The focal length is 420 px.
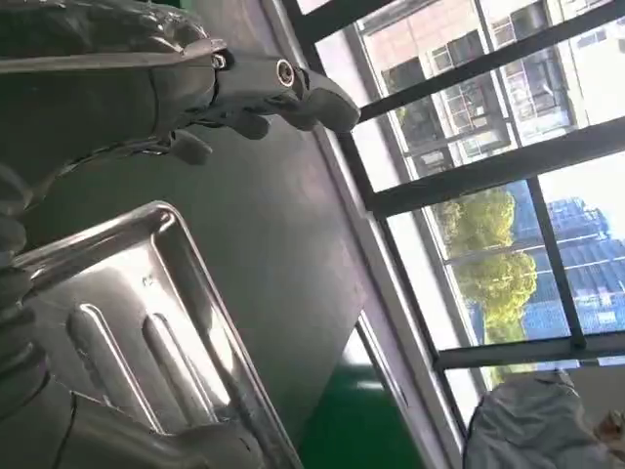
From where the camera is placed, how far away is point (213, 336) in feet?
0.953

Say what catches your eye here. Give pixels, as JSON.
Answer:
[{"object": "parcel", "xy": [542, 430]}, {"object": "tray", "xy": [149, 331]}]

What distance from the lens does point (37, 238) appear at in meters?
0.214

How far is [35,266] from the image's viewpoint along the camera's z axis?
7.79 inches

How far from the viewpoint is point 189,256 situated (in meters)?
0.286

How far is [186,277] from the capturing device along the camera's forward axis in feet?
0.930
